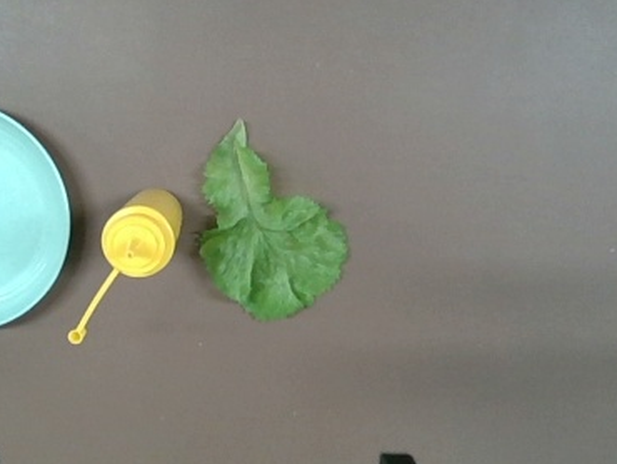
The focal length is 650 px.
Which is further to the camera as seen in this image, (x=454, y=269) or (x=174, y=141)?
(x=454, y=269)

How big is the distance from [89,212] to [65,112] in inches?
3.44

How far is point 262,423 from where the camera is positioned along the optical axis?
59.1cm

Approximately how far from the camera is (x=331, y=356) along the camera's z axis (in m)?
0.58

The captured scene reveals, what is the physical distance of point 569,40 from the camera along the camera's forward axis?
0.55 m

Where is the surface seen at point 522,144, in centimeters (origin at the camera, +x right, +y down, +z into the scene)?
(17.9, -7.4, 56.5)

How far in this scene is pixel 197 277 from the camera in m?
0.56

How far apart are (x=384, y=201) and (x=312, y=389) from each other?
0.18 m

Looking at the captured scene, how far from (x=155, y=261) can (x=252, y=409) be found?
23.5 cm

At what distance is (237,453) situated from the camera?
1.948 feet

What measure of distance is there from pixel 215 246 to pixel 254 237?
0.03 metres

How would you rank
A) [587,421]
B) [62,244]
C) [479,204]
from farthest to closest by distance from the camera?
[587,421], [479,204], [62,244]

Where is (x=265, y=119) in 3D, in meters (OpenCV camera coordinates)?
(-0.037, -0.095, 0.544)

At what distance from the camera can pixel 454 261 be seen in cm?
57.8

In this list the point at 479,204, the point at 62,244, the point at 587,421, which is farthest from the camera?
the point at 587,421

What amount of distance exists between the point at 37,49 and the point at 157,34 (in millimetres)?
102

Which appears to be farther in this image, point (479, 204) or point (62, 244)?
point (479, 204)

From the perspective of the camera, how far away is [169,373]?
1.888ft

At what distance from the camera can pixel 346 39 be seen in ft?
1.76

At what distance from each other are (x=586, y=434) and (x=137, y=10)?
54.7 centimetres

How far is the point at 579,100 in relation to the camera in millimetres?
563

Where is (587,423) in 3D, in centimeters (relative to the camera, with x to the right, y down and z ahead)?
(25.2, 17.4, 61.5)

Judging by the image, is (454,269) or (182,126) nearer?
(182,126)
